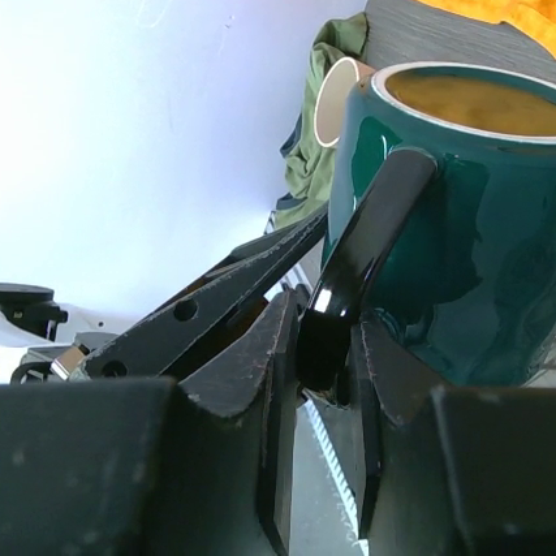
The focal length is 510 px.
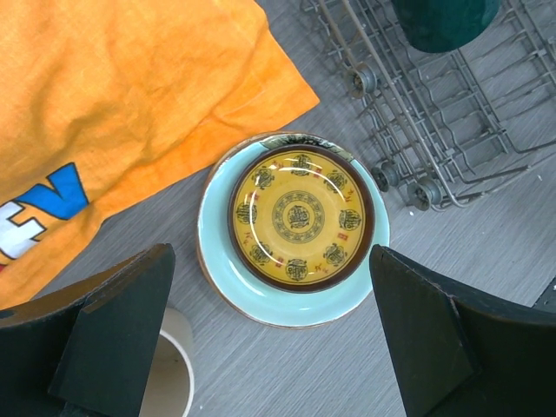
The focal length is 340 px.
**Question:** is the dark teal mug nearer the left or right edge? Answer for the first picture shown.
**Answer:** right

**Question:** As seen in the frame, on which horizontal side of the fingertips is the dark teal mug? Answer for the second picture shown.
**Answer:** right

